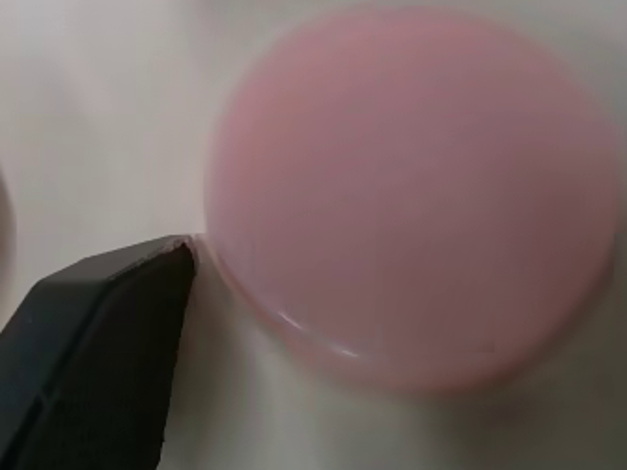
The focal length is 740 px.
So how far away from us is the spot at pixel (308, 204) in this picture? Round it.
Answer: 0.10 metres
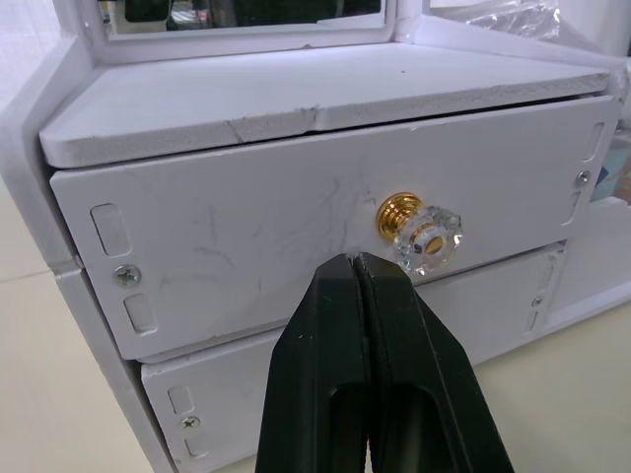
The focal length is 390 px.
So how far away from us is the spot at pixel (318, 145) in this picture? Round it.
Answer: 0.08 metres
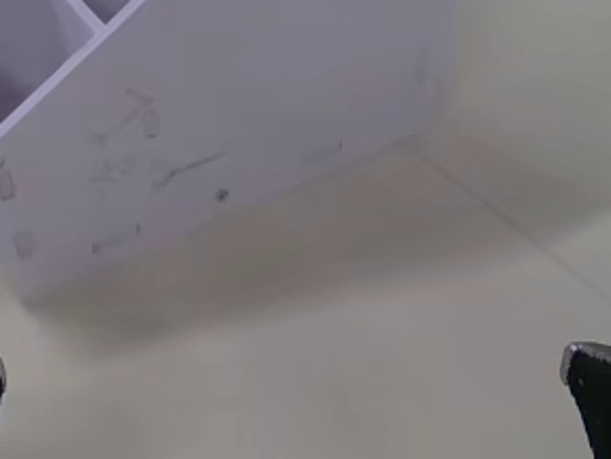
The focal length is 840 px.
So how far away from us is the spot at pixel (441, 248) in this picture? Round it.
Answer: 0.34 metres
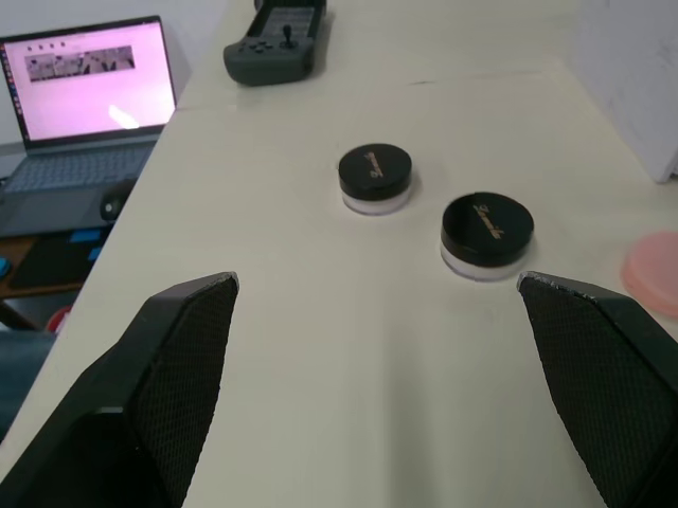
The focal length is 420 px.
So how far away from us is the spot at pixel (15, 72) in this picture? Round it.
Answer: 0.88 metres
